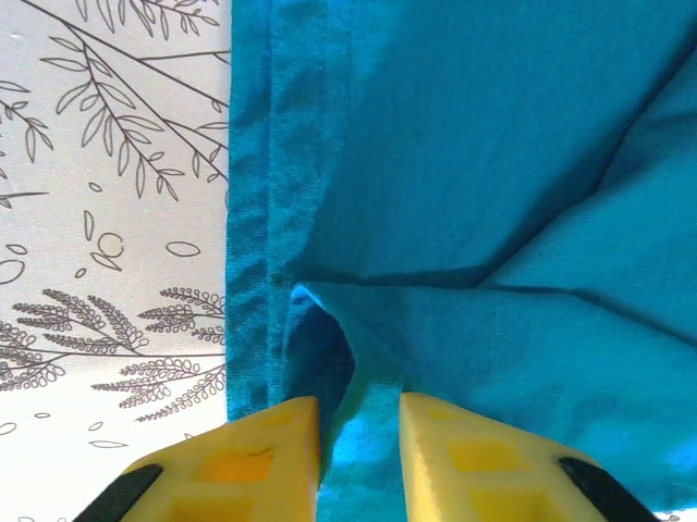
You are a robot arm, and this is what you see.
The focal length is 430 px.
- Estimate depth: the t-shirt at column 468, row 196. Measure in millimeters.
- 114 millimeters.
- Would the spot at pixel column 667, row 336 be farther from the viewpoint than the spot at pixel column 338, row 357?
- Yep.
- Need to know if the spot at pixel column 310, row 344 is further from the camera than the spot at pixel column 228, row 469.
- Yep.
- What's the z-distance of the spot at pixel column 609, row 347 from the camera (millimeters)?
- 127 millimeters.
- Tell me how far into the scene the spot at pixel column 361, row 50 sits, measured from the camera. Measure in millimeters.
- 104 millimeters.
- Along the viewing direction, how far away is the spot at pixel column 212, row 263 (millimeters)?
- 109 millimeters.
